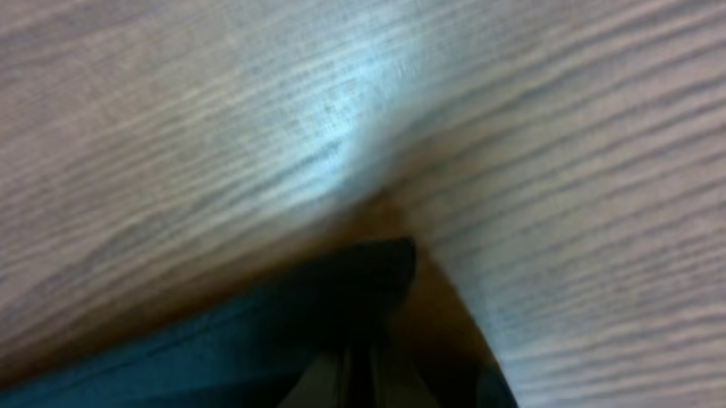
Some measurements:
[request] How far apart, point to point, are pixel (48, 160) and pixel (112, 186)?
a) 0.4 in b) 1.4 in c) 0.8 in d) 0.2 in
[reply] b
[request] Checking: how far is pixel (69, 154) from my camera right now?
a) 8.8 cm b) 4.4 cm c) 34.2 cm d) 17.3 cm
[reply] d
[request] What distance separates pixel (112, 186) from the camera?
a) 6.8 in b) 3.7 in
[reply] a
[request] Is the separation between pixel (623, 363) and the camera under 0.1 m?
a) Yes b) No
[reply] b
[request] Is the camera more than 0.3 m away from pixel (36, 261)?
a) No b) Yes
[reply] a
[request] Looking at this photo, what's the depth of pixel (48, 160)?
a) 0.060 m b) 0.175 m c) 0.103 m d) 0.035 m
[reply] b
